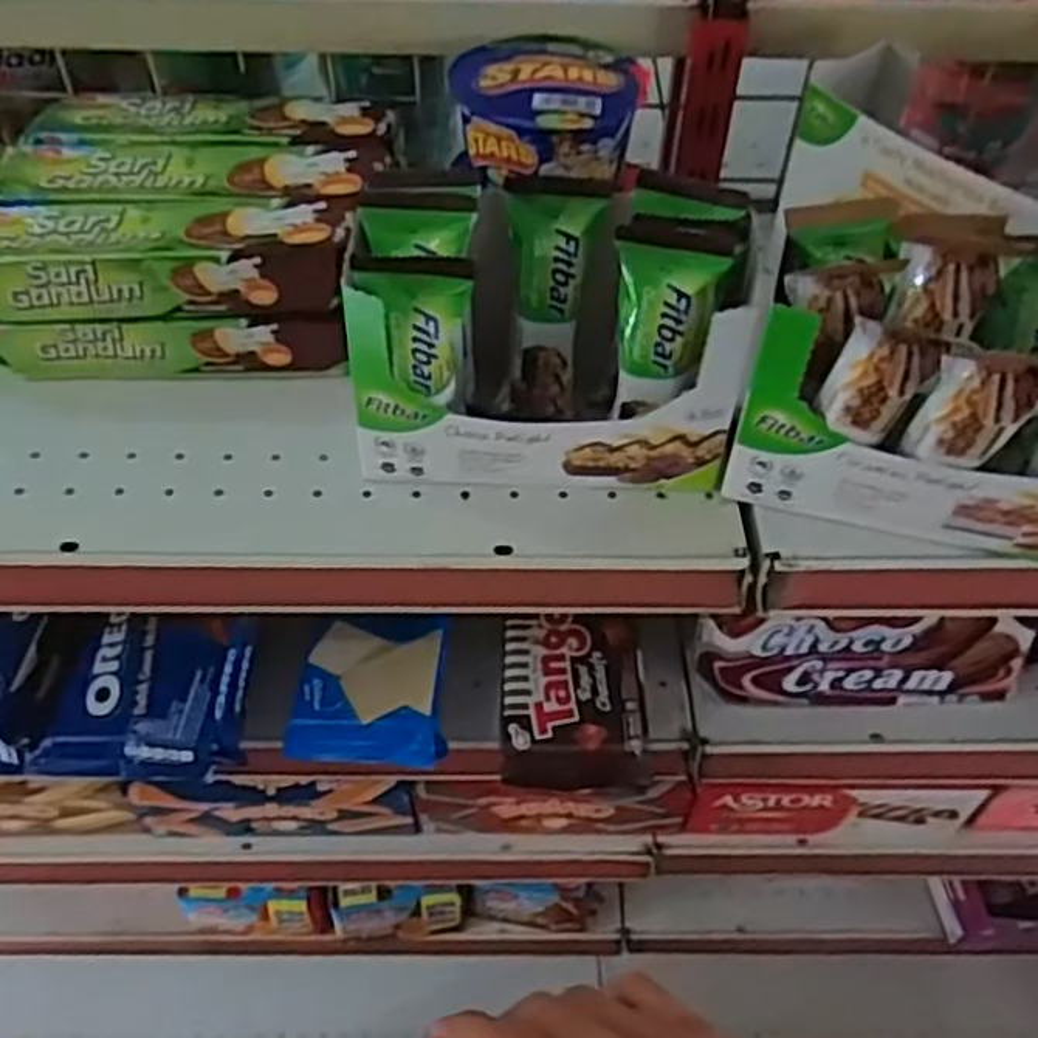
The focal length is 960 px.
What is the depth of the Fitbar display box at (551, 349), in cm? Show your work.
Endpoints: (343, 316), (756, 316)
Actual size ~ 19.6 cm
Size in the image = 756 - 343 = 413 px
Distance from the camera = focal length * actual size / size in the image = 960 * 19.6 / 413 = 45.6 cm
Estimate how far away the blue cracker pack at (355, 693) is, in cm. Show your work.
Endpoints: (283, 742), (446, 742)
Actual size ~ 10.1 cm
Size in the image = 446 - 283 = 163 px
Distance from the camera = focal length * actual size / size in the image = 960 * 10.1 / 163 = 59.5 cm
